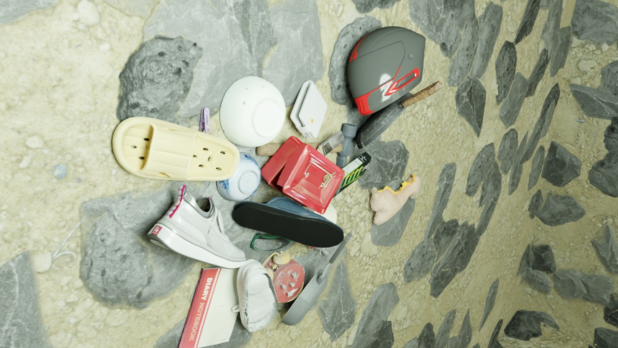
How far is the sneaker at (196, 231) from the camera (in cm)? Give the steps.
Edge pixels: (158, 220), (244, 263)
True size across the view ≈ 20.2 cm
Size in the image = √((244 − 158)² + (263 − 220)²) = 96 px
Focal length ≈ 440 px
Depth = focal length × true size ÷ size in the image = 440 × 20.2 ÷ 96 = 92.6 cm
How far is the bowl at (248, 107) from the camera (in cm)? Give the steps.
Edge pixels: (251, 75), (251, 147)
True size across the view ≈ 15.2 cm
Size in the image = 147 − 75 = 72 px
Depth = focal length × true size ÷ size in the image = 440 × 15.2 ÷ 72 = 92.9 cm
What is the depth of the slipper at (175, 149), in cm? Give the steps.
Edge pixels: (111, 142), (239, 162)
True size across the view ≈ 24.5 cm
Size in the image = √((239 − 111)² + (162 − 142)²) = 130 px
Depth = focal length × true size ÷ size in the image = 440 × 24.5 ÷ 130 = 82.9 cm
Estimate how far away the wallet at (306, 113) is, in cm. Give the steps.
Edge pixels: (315, 84), (296, 129)
True size across the view ≈ 11.6 cm
Size in the image = √((315 − 296)² + (129 − 84)²) = 49 px
Depth = focal length × true size ÷ size in the image = 440 × 11.6 ÷ 49 = 104.2 cm
